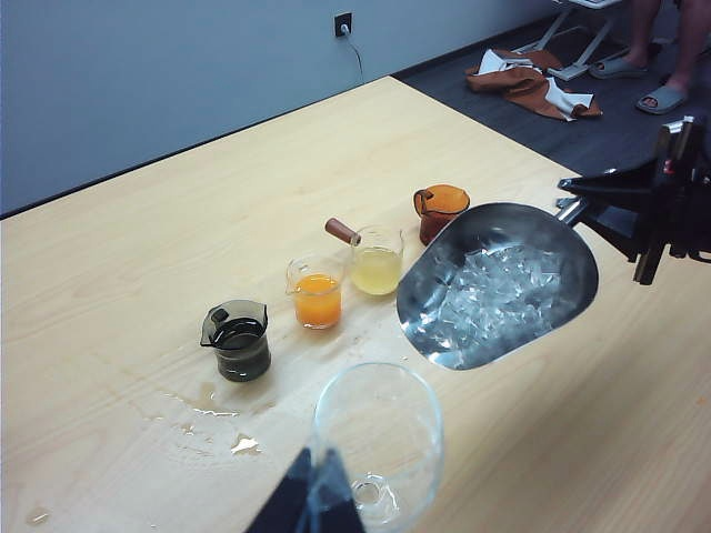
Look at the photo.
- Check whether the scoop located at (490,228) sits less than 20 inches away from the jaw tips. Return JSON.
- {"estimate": true}
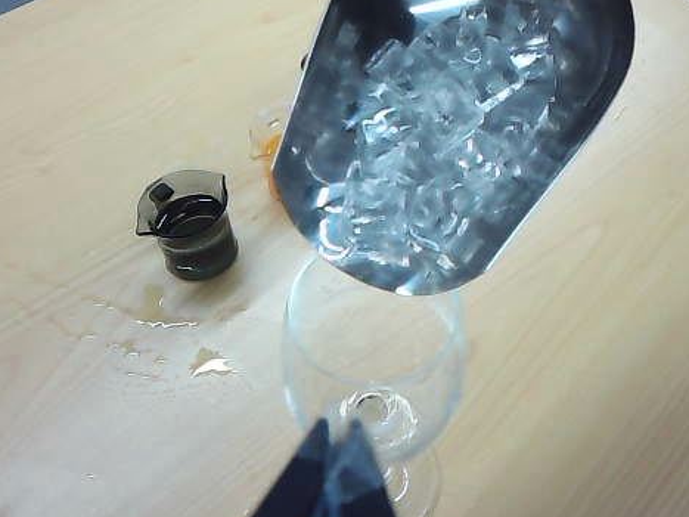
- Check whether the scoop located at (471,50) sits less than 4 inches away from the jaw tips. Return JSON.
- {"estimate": false}
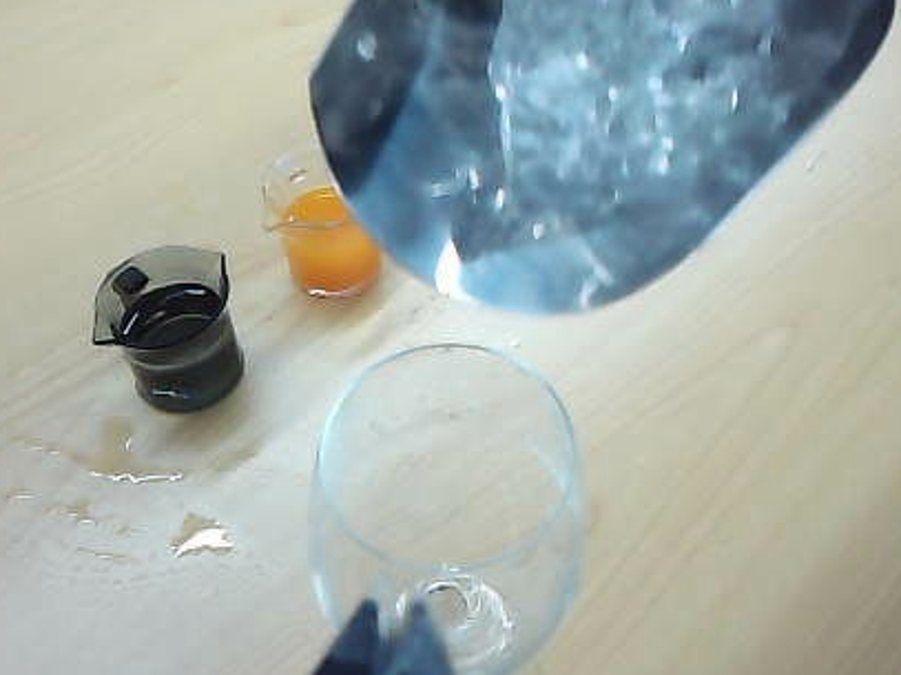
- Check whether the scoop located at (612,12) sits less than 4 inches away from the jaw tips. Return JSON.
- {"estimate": false}
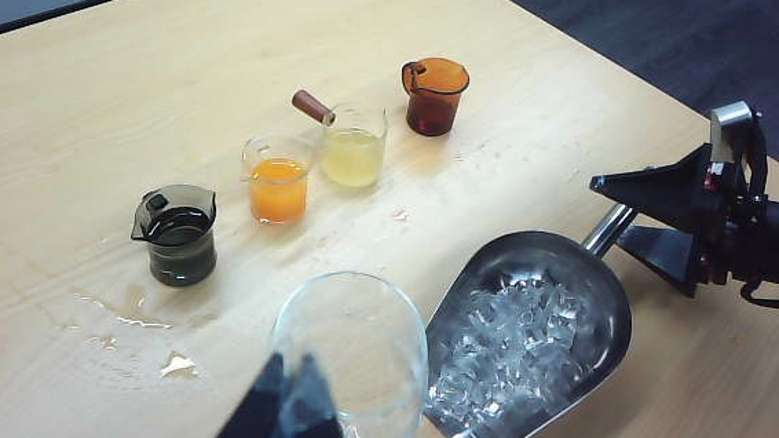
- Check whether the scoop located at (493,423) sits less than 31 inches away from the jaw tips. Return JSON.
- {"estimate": true}
